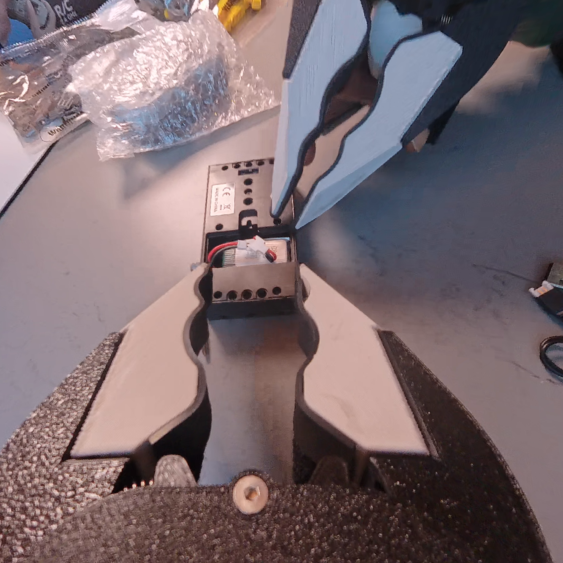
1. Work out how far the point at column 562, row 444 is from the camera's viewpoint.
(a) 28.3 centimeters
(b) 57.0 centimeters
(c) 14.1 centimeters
(c)
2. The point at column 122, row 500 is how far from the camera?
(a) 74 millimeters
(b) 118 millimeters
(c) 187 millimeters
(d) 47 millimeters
(d)
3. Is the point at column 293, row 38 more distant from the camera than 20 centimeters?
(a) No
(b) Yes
(a)
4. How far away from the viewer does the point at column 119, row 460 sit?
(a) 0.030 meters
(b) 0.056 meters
(b)
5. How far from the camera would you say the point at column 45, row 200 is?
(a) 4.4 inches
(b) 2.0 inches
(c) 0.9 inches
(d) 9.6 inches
(d)
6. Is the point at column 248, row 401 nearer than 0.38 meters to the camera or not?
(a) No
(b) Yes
(b)
